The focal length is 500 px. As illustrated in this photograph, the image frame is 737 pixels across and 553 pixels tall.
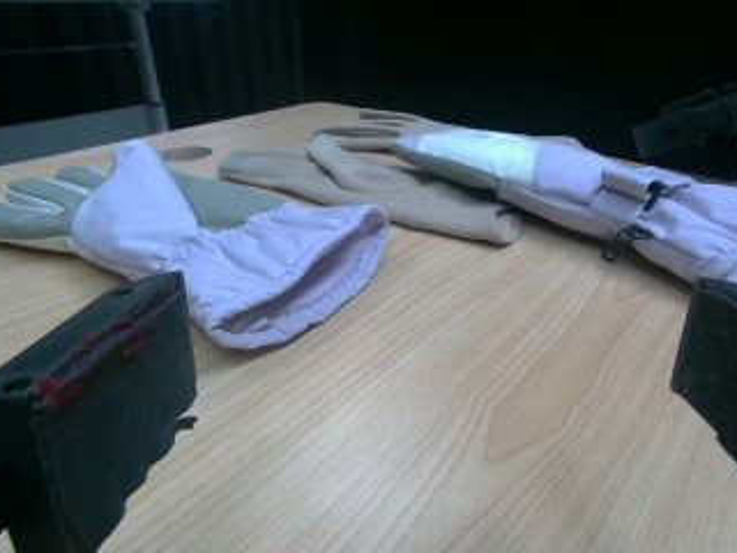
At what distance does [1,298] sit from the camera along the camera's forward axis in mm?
251

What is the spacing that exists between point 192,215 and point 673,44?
48.7 cm

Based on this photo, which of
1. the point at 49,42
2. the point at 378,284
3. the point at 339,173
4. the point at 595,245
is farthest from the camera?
the point at 49,42

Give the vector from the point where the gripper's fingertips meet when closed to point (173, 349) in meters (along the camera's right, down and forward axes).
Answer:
(-0.047, 0.005, -0.026)

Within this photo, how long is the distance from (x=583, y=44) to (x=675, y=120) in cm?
25.8

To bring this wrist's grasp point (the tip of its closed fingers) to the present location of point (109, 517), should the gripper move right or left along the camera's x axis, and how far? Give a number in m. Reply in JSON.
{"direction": "left", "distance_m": 0.050}

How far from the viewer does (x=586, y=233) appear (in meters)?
0.310

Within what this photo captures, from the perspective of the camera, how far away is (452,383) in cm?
19.4

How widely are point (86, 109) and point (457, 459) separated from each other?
3.919ft

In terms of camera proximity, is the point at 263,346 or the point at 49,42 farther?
the point at 49,42

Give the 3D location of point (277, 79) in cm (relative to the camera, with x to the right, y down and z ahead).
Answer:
(-22.0, -47.7, 121.8)

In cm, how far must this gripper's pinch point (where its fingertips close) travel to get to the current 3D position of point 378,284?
14.6

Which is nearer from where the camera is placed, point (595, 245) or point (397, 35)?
point (595, 245)

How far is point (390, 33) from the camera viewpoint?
73.4 centimetres

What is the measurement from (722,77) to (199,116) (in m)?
1.064

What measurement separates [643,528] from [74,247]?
277mm

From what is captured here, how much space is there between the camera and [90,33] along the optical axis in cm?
102.7

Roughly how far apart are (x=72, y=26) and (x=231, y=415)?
3.676ft

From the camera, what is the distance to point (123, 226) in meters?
0.245

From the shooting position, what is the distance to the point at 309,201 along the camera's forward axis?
358 millimetres

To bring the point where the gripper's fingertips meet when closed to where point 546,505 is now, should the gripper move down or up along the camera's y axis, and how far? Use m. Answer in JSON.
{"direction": "down", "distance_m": 0.061}

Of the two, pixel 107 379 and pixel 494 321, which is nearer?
pixel 107 379

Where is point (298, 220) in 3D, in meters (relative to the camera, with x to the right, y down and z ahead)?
(-0.034, -0.028, 0.248)

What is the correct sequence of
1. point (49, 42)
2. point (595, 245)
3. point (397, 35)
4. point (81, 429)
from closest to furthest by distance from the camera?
1. point (81, 429)
2. point (595, 245)
3. point (397, 35)
4. point (49, 42)

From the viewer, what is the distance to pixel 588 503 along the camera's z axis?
0.147 m

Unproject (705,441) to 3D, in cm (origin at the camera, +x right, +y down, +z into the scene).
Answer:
(11.6, 5.6, 16.6)

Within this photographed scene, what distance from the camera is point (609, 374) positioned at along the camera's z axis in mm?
197
